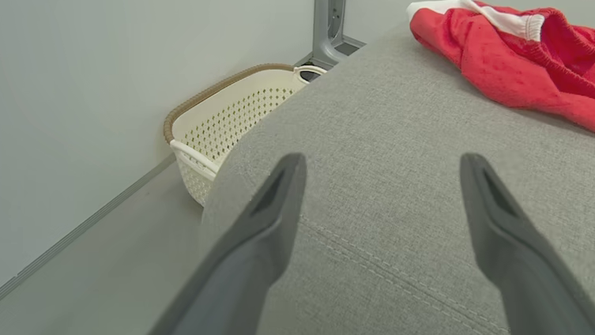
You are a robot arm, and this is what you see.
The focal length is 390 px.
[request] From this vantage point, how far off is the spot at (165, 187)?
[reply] About 66.5 cm.
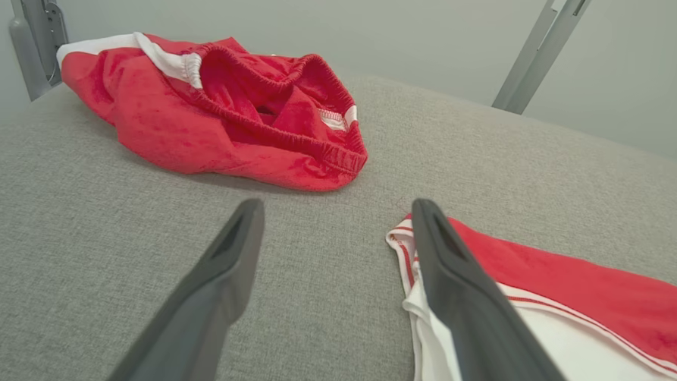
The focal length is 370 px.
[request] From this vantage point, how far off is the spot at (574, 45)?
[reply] About 73.1 cm.
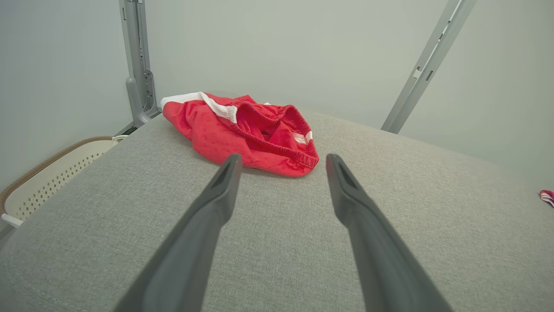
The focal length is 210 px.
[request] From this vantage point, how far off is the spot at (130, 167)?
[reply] About 27.5 cm.
